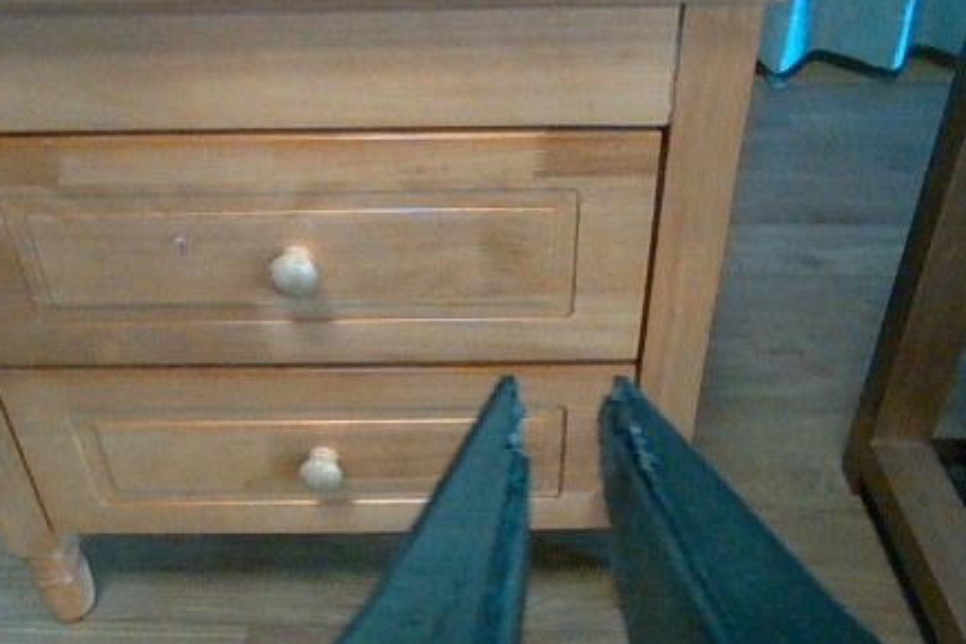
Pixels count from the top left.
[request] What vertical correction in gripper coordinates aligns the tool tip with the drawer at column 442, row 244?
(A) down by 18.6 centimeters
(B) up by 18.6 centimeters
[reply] (A) down by 18.6 centimeters
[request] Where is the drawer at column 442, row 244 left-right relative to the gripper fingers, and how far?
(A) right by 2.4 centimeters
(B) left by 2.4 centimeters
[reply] (B) left by 2.4 centimeters
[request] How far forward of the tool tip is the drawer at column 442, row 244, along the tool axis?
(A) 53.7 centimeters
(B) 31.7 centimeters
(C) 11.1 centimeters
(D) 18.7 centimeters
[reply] (B) 31.7 centimeters
